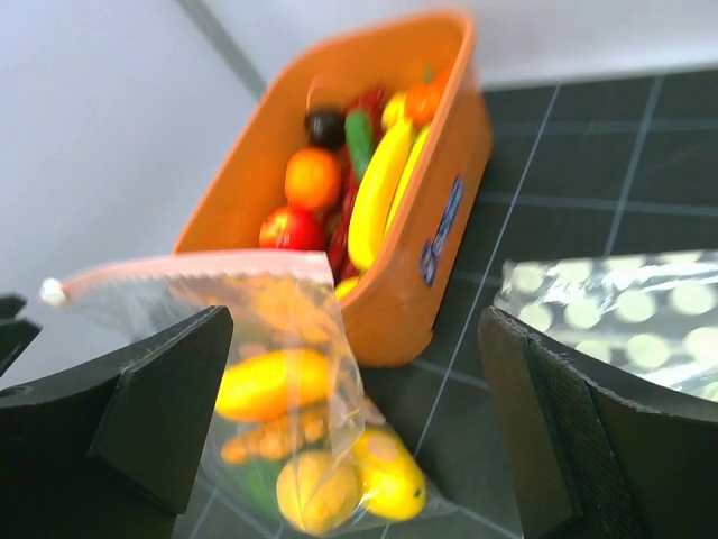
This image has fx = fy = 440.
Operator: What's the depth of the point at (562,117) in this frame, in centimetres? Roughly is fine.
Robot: Its depth is about 53 cm.
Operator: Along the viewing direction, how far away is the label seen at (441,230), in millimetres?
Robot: I'd say 421 mm.
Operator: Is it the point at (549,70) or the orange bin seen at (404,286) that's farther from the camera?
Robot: That's the point at (549,70).
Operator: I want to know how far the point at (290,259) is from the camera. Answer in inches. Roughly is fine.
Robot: I'd say 9 in.
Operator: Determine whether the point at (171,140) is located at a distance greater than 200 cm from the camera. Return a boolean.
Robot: false
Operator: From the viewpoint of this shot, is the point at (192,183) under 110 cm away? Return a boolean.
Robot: true
